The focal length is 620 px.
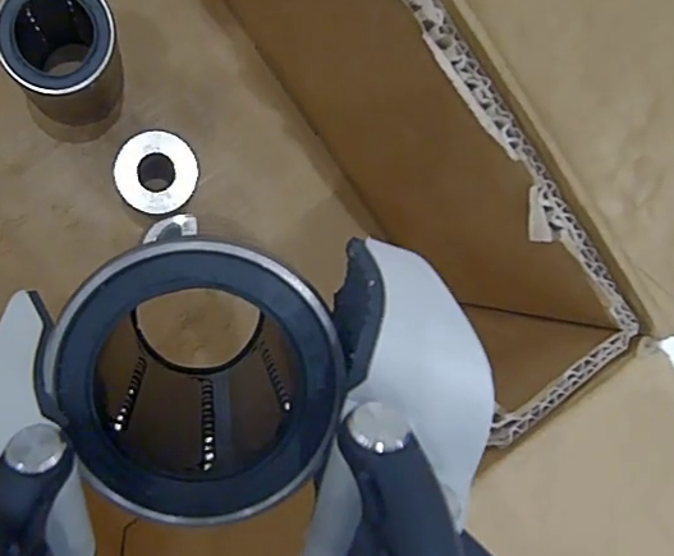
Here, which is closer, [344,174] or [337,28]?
[337,28]

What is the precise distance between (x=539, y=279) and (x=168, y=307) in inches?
7.25

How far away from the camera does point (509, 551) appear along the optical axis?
0.687 feet

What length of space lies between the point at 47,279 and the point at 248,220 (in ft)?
0.37

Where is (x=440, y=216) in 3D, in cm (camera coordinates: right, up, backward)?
(4.3, 2.7, -28.1)

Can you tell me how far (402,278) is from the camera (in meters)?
0.11

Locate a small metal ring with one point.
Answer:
[136,174]

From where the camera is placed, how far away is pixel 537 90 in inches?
7.68

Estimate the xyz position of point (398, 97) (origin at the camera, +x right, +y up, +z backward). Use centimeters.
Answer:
(2.1, 6.9, -24.1)

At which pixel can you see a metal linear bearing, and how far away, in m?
(87, 390), 0.097 m

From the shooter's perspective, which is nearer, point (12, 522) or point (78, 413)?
point (12, 522)

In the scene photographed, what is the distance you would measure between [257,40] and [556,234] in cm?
19.3

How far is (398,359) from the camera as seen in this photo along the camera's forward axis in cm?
9.7

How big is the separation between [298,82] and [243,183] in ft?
0.20

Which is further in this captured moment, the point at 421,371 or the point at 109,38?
the point at 109,38

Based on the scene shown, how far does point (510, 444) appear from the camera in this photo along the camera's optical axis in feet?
0.70

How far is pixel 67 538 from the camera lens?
3.32 inches

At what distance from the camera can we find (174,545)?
0.871 ft

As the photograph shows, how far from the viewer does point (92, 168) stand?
0.31 meters
